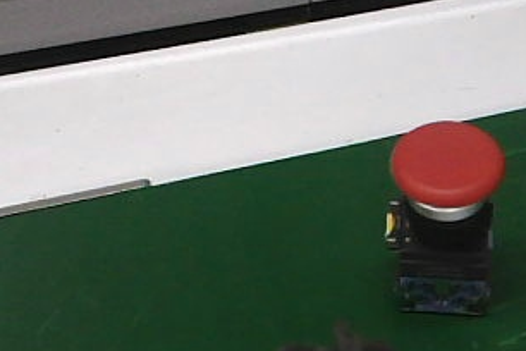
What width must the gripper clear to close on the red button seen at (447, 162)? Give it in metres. 0.037
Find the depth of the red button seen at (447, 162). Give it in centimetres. 27.8
